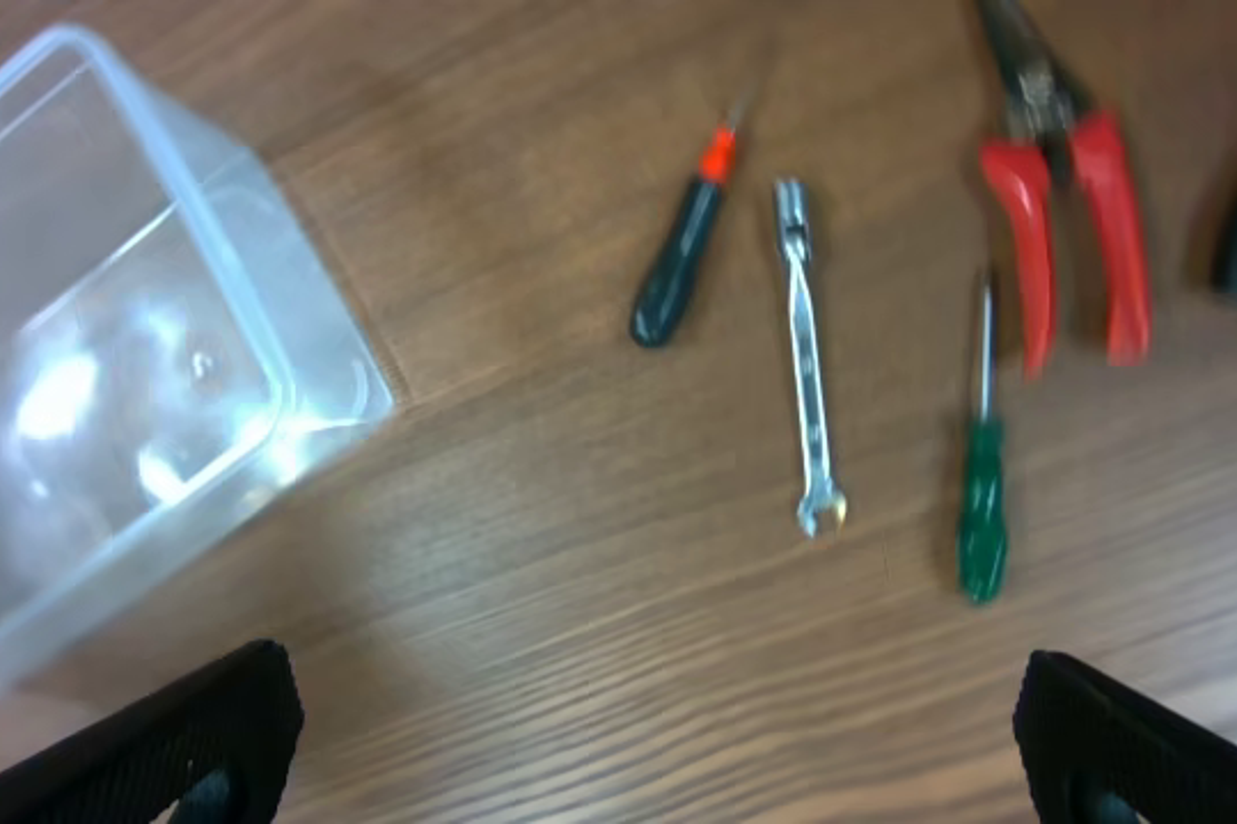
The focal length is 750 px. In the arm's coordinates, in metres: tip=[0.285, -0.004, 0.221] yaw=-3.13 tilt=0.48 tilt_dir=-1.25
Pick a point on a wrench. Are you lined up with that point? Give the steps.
Wrench: at (823, 502)
Spot straight below the gripper: (743, 504)
Error right in the picture ~ 0.034 m
Error up in the picture ~ 0.002 m
Picture right, in the arm's axes = (cos(yaw), sin(yaw)) = (cos(-3.13), sin(-3.13)) = (-1.000, -0.012)
Picture up, in the arm's axes = (-sin(yaw), cos(yaw)) = (0.012, -1.000)
Move = error right * picture right + error up * picture up = 0.034 * (-1.000, -0.012) + 0.002 * (0.012, -1.000) = (-0.034, -0.002) m
Goal = tip + move = (0.285, -0.004) + (-0.034, -0.002) = (0.251, -0.006) m
Distance to move = sqrt((-0.034)**2 + (-0.002)**2) = 0.034 m
Lined up (within 0.02 m)? 0.034 >= 0.02, so no
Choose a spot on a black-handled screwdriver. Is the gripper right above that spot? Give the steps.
Black-handled screwdriver: at (665, 296)
Spot straight below the gripper: (743, 504)
Error right in the picture ~ -0.032 m
Error up in the picture ~ 0.089 m
Picture right, in the arm's axes = (cos(yaw), sin(yaw)) = (cos(-3.13), sin(-3.13)) = (-1.000, -0.012)
Picture up, in the arm's axes = (-sin(yaw), cos(yaw)) = (0.012, -1.000)
Move = error right * picture right + error up * picture up = -0.032 * (-1.000, -0.012) + 0.089 * (0.012, -1.000) = (0.033, -0.089) m
Goal = tip + move = (0.285, -0.004) + (0.033, -0.089) = (0.318, -0.093) m
Distance to move = sqrt(0.033**2 + (-0.089)**2) = 0.095 m
Lined up (within 0.02 m)? 0.095 >= 0.02, so no
